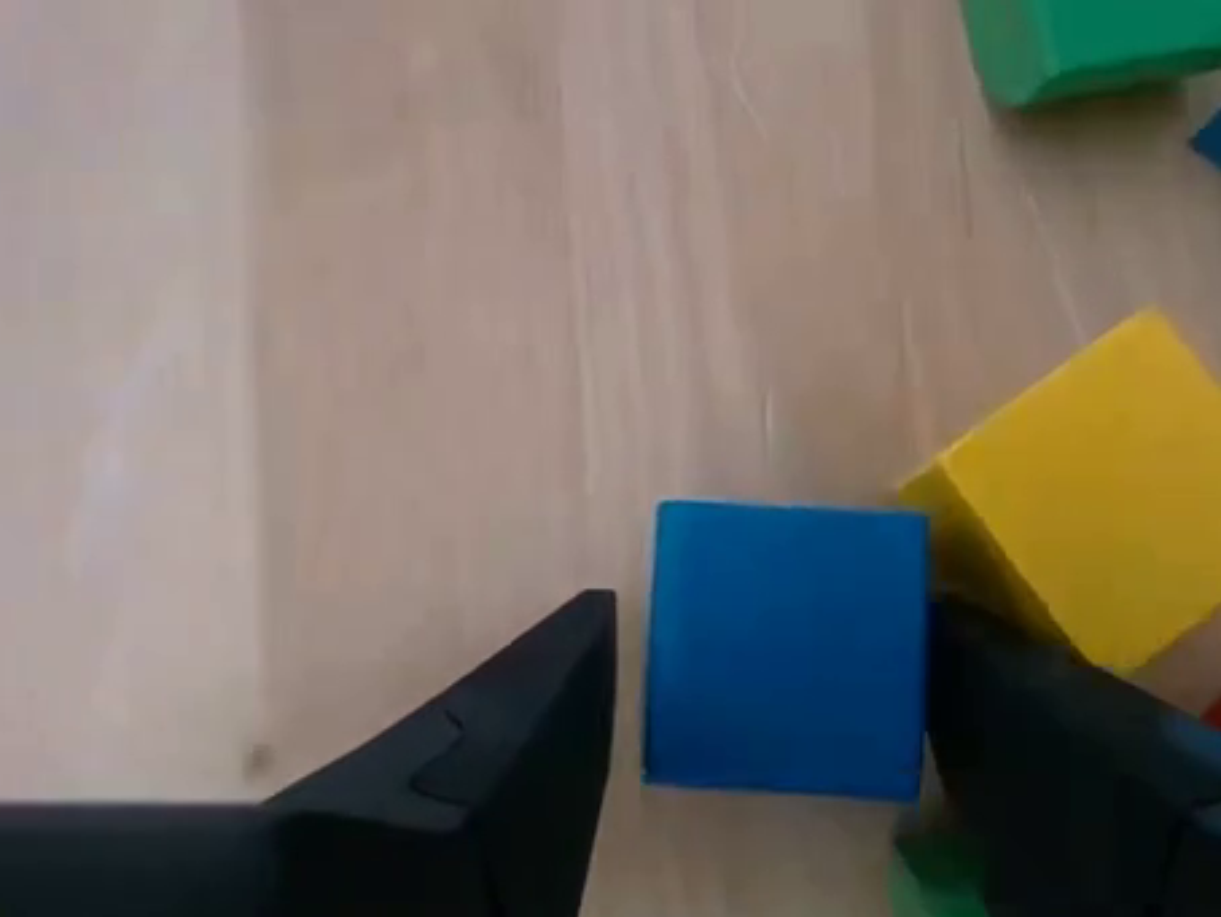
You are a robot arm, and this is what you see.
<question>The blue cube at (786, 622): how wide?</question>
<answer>Maybe 2.8 centimetres.</answer>
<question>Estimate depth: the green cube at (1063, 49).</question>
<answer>I'd say 10.4 centimetres.</answer>
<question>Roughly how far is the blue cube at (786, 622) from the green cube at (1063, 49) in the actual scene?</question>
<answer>Just about 7.7 centimetres.</answer>
